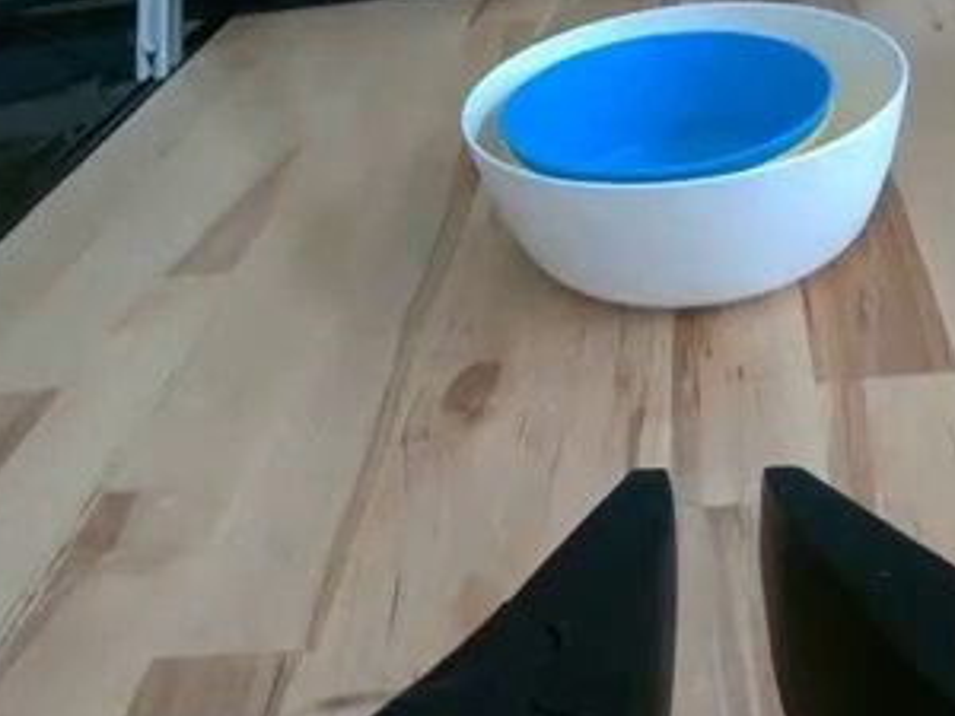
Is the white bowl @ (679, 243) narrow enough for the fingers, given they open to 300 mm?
Yes
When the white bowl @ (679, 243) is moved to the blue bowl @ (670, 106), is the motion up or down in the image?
up
